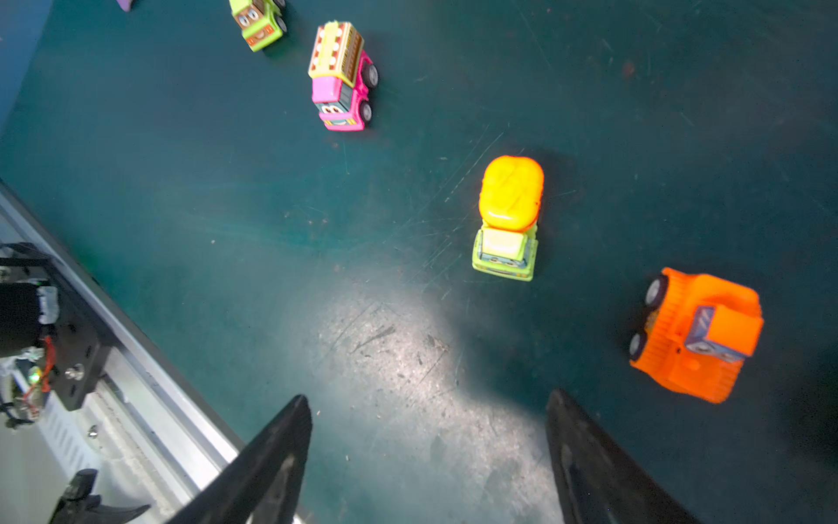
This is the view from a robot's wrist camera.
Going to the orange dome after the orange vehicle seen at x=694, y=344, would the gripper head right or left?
left
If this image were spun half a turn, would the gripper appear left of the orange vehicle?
no
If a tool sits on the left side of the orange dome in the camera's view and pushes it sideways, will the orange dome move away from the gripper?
yes
